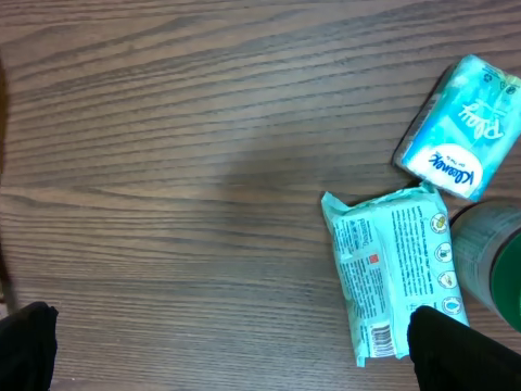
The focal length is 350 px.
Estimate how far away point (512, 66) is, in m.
0.22
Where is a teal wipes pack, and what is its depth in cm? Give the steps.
Location: (390, 232)
Endpoints: (341, 280), (451, 256)
Span in pixels = √((451 - 341)² + (280 - 256)²) = 113 px
Physical span ≈ 6.9 cm
Depth = focal length × physical span / span in pixels = 350 × 6.9 / 113 = 21.4 cm
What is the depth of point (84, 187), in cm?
27.0
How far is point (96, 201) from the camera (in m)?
0.27
